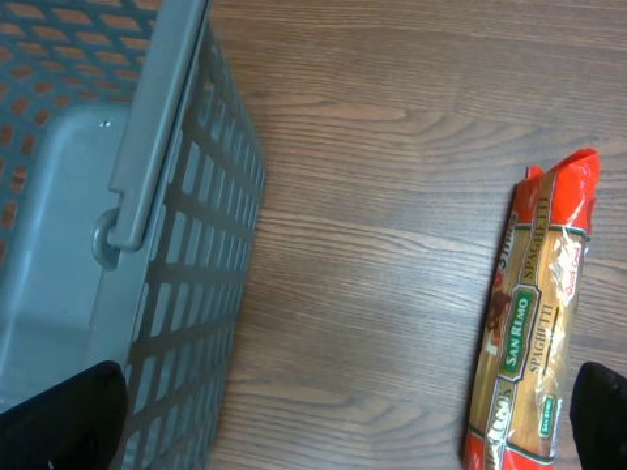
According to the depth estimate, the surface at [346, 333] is 40 cm from the camera.
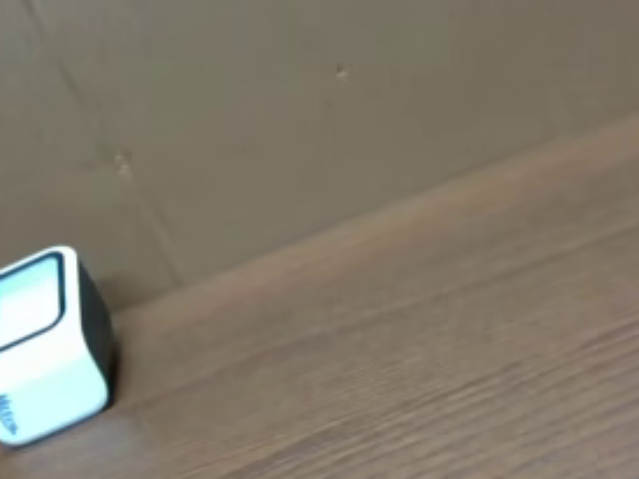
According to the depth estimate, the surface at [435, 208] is 60 cm from the camera.
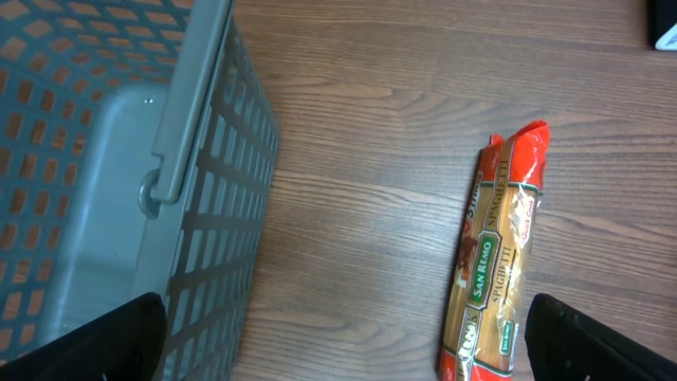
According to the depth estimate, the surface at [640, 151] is 39 cm from the camera.
